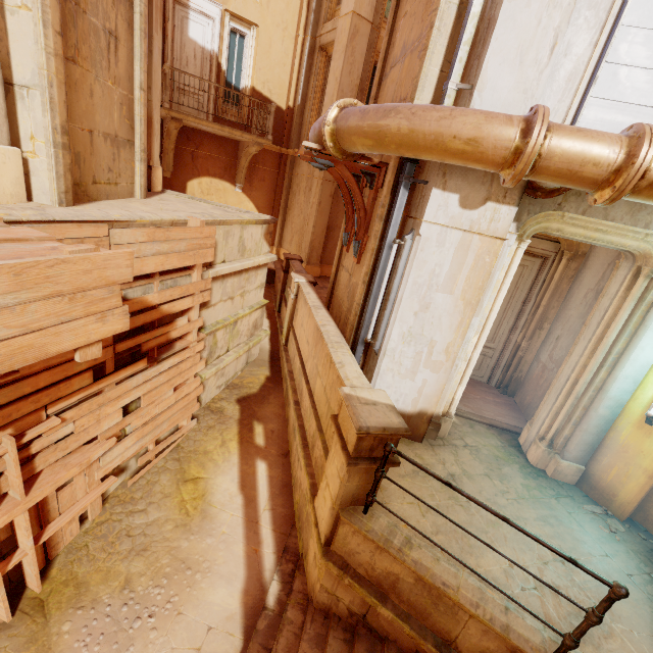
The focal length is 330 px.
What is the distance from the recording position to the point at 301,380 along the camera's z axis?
648 centimetres

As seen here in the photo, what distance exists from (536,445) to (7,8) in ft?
27.6

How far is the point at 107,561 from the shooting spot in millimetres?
4586

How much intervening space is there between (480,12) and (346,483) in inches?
206

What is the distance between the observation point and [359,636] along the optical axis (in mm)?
3781

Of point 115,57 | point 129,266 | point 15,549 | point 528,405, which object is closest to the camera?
point 129,266

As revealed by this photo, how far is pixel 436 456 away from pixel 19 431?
5.10 meters

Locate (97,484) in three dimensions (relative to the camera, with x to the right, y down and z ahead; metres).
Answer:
(-3.38, 2.33, 4.82)

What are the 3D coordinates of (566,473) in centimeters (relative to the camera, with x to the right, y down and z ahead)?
(359, 220, 488)

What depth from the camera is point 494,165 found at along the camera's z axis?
10.9ft

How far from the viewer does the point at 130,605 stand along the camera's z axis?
423 cm

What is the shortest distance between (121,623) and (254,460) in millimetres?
2844

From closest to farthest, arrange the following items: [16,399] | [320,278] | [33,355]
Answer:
[33,355] < [16,399] < [320,278]

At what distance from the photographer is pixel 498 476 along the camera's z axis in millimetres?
4719

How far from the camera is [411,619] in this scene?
3.40 m

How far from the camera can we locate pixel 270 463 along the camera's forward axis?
6.50 meters

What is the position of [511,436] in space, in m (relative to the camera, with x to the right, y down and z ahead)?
(3.27, 1.94, 5.76)

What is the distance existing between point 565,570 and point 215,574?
14.7ft

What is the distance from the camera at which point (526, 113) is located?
335 cm

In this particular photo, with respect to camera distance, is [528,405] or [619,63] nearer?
[619,63]

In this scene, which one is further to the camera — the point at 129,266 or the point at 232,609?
the point at 232,609

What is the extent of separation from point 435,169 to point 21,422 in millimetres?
5332
